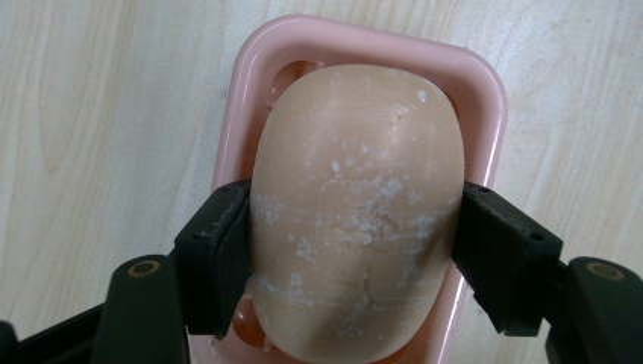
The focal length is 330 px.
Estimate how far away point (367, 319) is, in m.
0.080
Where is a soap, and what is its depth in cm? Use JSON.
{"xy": [358, 173], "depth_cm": 7.3}
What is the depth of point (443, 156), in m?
0.077
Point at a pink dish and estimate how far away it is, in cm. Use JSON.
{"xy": [301, 43], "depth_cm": 10.3}
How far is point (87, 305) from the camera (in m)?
0.139
